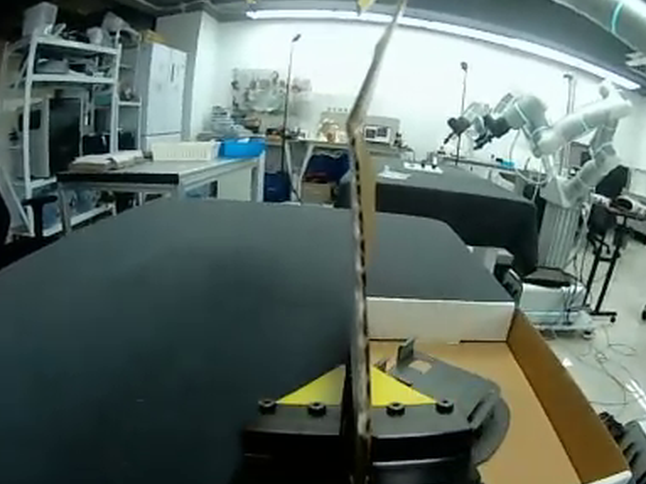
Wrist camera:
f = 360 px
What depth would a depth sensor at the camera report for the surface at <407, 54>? 13.4 feet
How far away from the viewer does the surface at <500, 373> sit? 0.8 feet
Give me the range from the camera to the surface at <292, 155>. 14.7 feet
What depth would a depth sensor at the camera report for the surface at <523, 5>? 10.6 feet
